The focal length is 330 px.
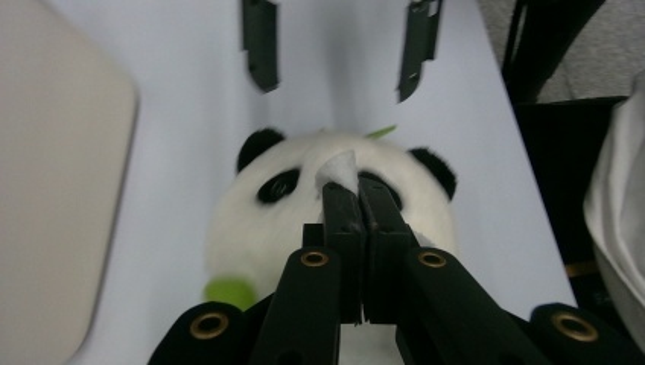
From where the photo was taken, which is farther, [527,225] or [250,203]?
[527,225]

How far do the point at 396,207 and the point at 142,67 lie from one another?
0.312 m

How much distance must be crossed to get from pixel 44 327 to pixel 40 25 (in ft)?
0.617

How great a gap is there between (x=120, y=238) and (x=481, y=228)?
0.938 ft

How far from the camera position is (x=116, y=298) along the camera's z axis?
10.19 inches

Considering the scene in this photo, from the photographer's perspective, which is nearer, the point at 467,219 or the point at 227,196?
the point at 227,196

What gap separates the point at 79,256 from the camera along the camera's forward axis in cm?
23.3

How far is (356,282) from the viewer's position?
0.082 meters

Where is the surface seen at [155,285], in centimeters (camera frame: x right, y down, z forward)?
(-13.0, 8.1, 25.8)

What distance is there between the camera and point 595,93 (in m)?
0.938

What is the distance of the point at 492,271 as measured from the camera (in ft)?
0.762

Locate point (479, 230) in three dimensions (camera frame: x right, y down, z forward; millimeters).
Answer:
(117, 36, 241)

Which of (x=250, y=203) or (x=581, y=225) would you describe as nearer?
(x=250, y=203)

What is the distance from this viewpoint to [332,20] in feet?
0.989

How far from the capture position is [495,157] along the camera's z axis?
25.4 centimetres

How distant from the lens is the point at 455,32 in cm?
28.5

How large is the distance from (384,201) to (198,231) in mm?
206
